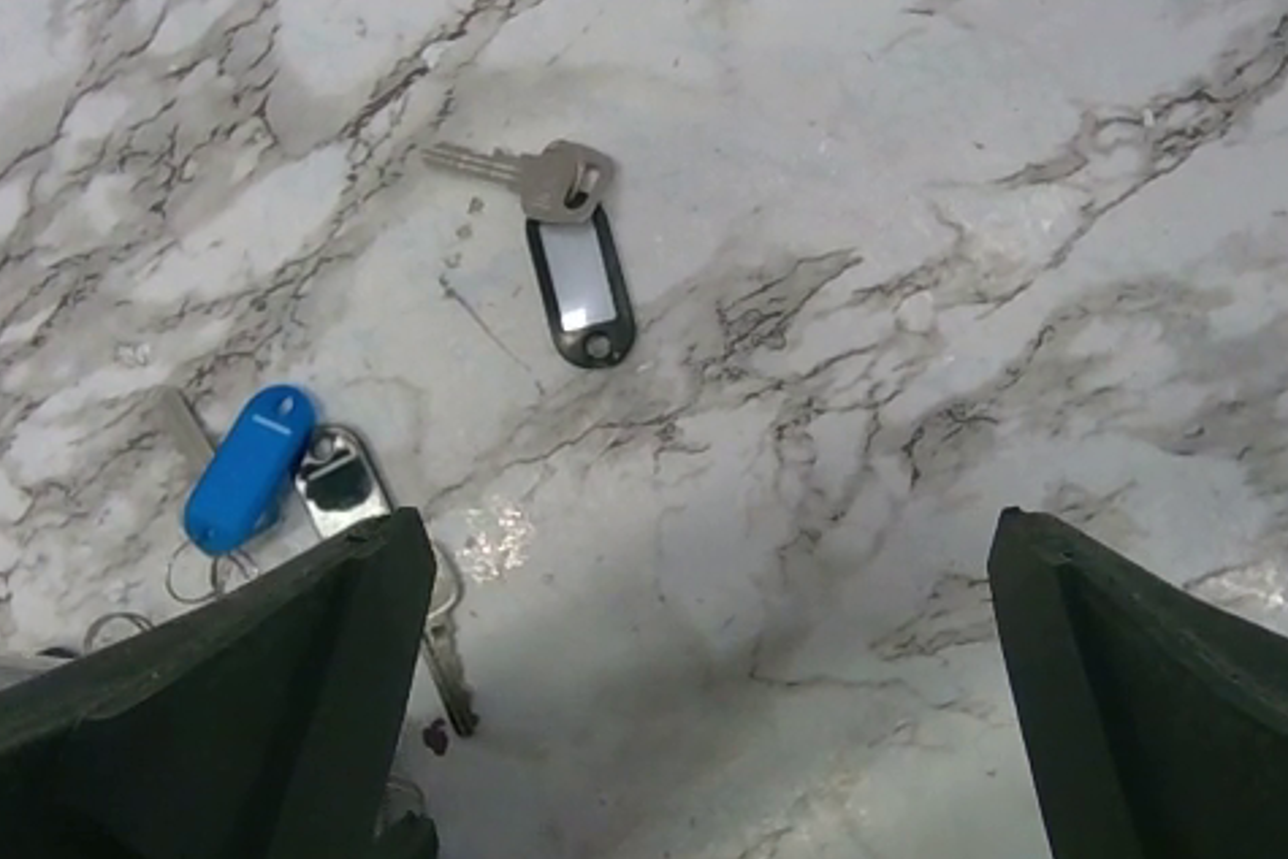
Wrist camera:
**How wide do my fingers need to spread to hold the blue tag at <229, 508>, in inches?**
0.9

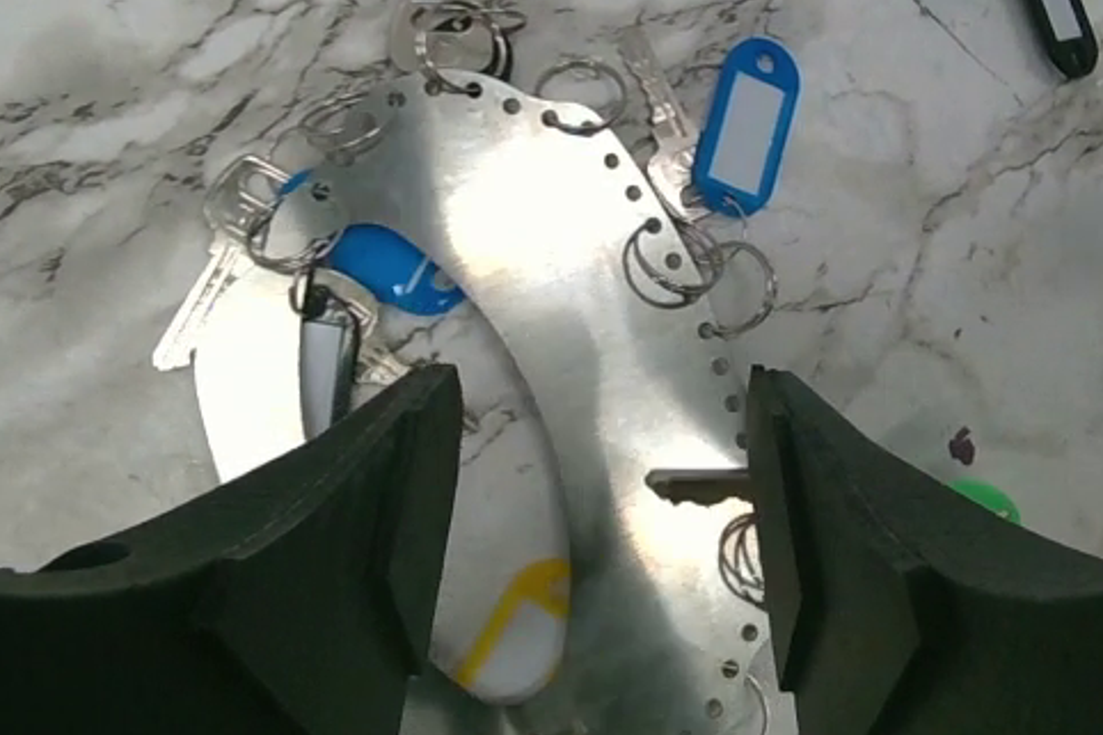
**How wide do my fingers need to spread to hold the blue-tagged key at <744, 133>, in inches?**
0.8

